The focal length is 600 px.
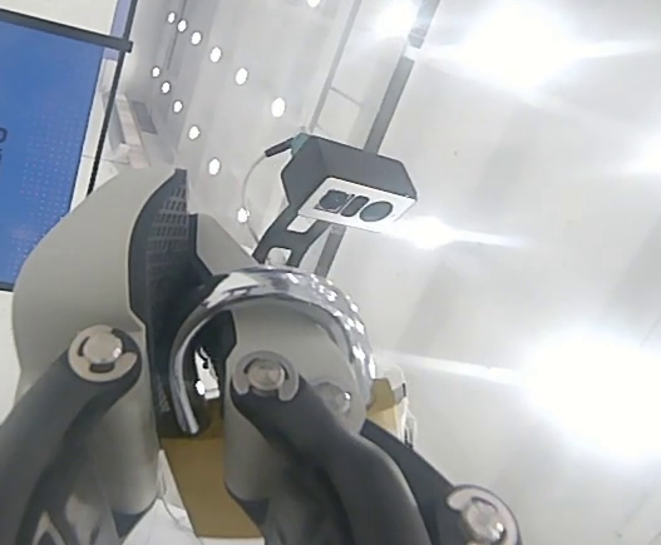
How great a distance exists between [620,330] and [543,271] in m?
0.59

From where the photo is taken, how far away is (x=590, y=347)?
14.626 ft

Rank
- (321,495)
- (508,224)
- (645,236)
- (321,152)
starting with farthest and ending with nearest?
(508,224) > (645,236) > (321,152) > (321,495)

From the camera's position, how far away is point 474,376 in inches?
192.35

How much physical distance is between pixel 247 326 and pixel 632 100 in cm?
450.6

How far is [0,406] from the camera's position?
11.704 feet

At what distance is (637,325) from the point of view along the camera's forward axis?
4.32 metres

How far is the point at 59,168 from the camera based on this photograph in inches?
116.69

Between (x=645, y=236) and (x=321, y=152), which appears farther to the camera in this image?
(x=645, y=236)

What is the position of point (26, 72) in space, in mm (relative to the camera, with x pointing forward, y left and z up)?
(2654, 1469, 985)

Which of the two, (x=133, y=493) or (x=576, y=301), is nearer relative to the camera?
(x=133, y=493)

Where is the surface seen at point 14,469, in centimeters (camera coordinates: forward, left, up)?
(7.0, 3.9, -2.5)

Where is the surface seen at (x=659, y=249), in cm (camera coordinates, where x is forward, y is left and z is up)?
(420.1, -203.4, 15.1)

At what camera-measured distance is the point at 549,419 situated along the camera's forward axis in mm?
4679

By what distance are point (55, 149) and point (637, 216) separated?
3.52 meters

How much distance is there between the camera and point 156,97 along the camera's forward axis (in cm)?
717.4

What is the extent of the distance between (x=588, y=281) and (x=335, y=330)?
4516mm

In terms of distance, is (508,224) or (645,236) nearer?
(645,236)

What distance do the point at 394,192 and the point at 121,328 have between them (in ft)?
0.81

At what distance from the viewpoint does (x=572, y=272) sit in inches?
172.24

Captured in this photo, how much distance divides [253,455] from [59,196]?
331.2cm

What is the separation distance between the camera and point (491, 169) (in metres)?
4.66

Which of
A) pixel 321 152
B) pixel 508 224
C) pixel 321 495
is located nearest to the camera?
pixel 321 495
